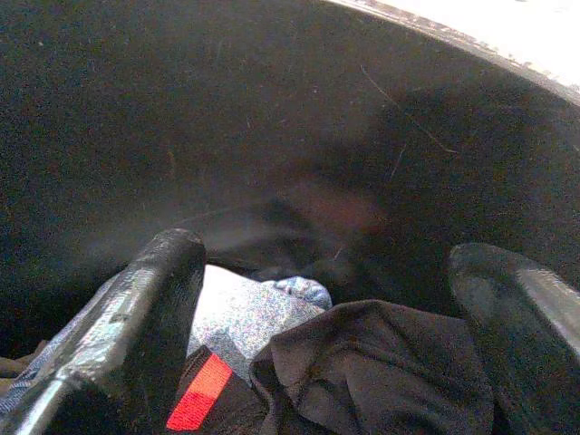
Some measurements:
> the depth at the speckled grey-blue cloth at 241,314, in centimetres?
Around 21.5 centimetres
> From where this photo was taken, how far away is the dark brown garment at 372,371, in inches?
Around 6.6 inches
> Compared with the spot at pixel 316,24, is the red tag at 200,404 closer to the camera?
No
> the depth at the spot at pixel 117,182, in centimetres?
Around 18.8 centimetres
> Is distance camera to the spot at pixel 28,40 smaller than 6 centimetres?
No
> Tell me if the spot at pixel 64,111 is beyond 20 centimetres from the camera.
No
